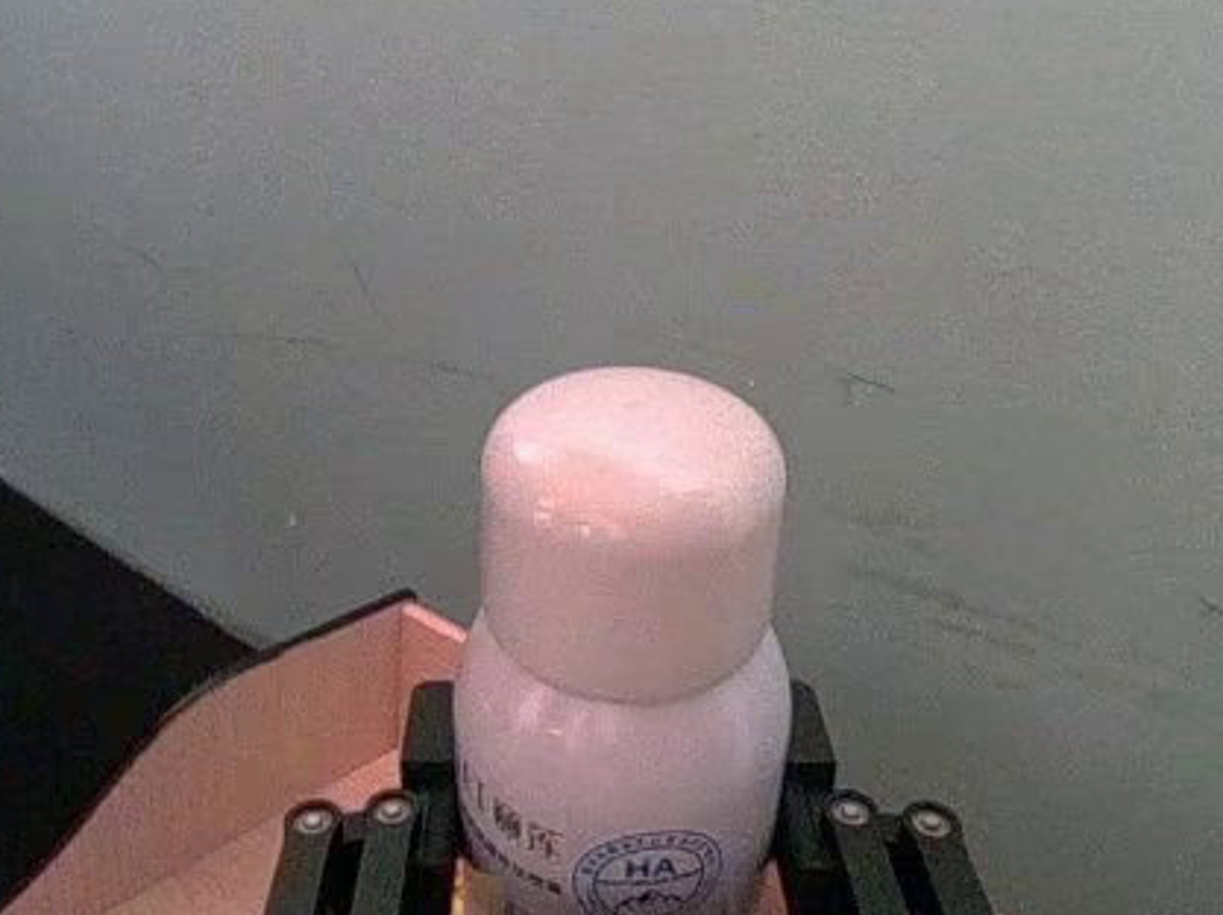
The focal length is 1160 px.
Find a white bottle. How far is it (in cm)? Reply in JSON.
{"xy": [620, 690], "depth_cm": 12.3}
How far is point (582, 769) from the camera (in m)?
0.13
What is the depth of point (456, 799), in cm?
14.4
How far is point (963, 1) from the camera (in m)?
0.30
